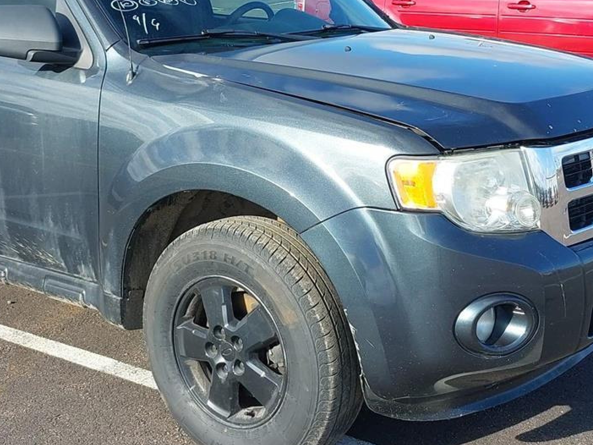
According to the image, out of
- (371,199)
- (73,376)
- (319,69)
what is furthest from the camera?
(73,376)

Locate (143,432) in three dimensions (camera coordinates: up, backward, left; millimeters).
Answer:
(-770, -3775, 561)

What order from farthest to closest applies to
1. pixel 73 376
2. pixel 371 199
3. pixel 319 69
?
pixel 73 376 → pixel 319 69 → pixel 371 199

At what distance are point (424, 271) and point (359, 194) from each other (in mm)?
293

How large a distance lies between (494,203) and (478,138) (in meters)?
0.20

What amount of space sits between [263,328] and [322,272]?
11.7 inches

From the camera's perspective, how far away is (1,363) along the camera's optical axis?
436cm

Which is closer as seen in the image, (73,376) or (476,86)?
(476,86)

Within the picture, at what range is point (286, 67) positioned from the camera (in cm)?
353

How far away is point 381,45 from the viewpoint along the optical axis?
13.2 feet

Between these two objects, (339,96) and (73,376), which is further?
(73,376)

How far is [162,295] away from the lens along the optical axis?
3.51 meters

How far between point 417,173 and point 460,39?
5.04 ft

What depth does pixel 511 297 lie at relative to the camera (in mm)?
3040

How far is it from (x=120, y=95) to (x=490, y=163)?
131 centimetres

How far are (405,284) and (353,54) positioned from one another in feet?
3.82

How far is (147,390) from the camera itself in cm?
412

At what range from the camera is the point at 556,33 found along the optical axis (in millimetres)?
9538

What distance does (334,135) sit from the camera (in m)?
3.08

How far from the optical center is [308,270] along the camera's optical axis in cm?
313

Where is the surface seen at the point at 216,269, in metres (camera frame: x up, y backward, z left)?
(-0.15, -3.31, 0.26)

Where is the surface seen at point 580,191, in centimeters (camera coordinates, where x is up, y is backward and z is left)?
(10, -324, -89)
